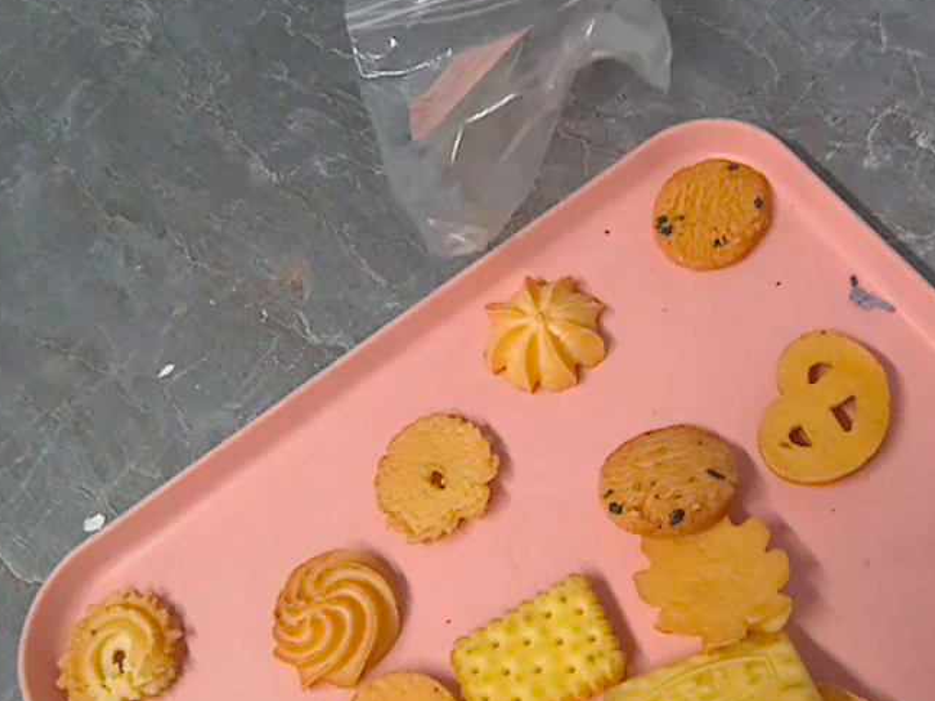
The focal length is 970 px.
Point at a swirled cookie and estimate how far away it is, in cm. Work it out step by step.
Pixel: (337, 607)
Endpoints: (274, 618), (398, 618)
Span in pixels = 398 - 274 = 124 px
Physical span ~ 3.9 cm
Depth = focal length * physical span / span in pixels = 970 * 3.9 / 124 = 30.5 cm
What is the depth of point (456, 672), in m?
0.299
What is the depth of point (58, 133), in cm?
44.8
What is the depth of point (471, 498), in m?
0.314
